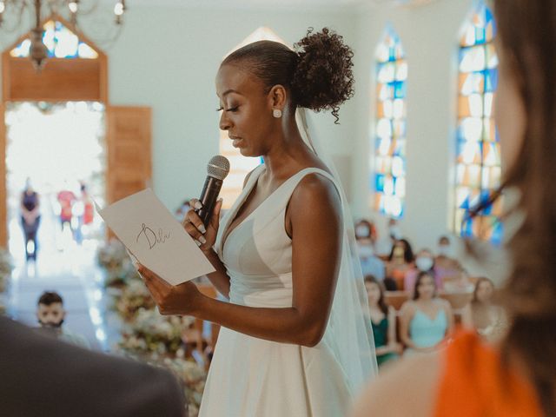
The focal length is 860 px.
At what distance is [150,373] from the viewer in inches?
24.9

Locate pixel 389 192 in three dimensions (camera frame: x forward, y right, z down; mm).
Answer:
(15375, 1986, -286)

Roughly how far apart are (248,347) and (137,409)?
6.01 ft

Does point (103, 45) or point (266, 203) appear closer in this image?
point (266, 203)

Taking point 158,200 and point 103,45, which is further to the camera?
point 103,45

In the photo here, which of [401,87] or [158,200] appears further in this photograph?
[401,87]

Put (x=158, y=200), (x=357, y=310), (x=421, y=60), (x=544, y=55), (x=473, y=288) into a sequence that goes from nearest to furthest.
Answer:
(x=544, y=55) → (x=158, y=200) → (x=357, y=310) → (x=473, y=288) → (x=421, y=60)

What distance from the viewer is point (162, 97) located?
15.8m

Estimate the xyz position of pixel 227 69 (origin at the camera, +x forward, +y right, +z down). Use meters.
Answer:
(2.32, -0.14, -0.37)

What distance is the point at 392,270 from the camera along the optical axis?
1063cm

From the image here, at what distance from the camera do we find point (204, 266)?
6.93 feet

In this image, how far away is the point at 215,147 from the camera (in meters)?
16.0

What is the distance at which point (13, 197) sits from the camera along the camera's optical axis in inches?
896

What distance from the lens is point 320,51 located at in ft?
7.72

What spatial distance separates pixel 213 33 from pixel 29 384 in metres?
15.7

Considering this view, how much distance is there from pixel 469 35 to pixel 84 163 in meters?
12.6

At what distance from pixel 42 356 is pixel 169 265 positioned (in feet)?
5.00

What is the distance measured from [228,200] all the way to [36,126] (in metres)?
8.85

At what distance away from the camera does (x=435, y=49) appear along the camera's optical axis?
1320 cm

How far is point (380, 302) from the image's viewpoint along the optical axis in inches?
297

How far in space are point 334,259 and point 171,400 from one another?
5.10 ft

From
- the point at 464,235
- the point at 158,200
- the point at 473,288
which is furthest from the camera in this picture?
the point at 473,288

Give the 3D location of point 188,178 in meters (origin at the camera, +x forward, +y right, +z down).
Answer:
(15.96, -1.66, -0.55)
